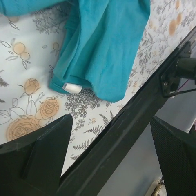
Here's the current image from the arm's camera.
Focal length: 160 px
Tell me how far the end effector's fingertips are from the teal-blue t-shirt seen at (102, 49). 96 millimeters
